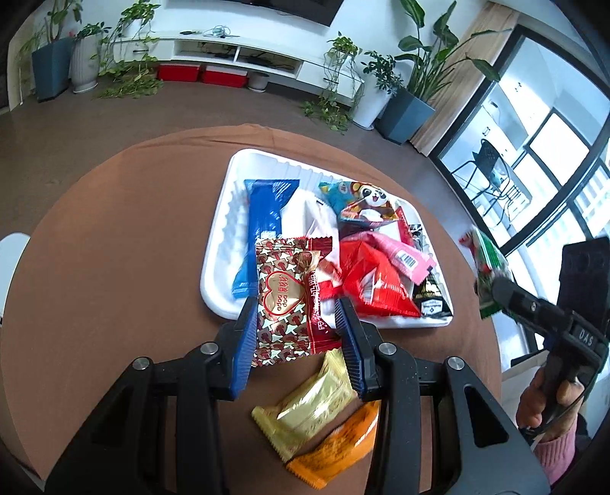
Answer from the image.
distance camera to the red heart-print snack packet at pixel [292, 301]: 12.5 cm
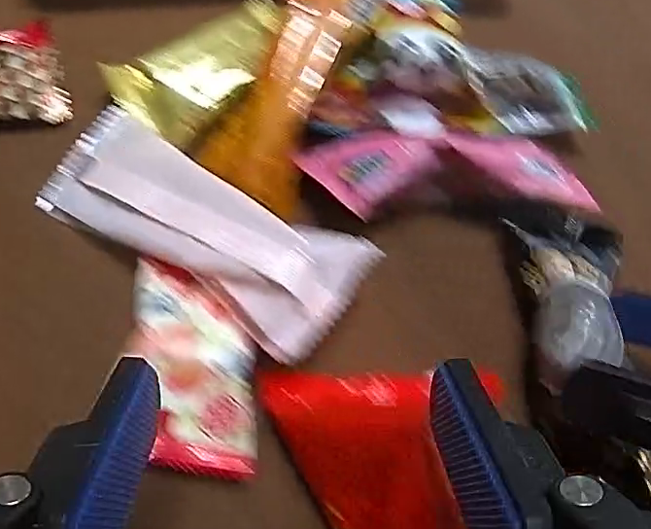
distance camera to the spot at [71, 11]: 25.0 cm
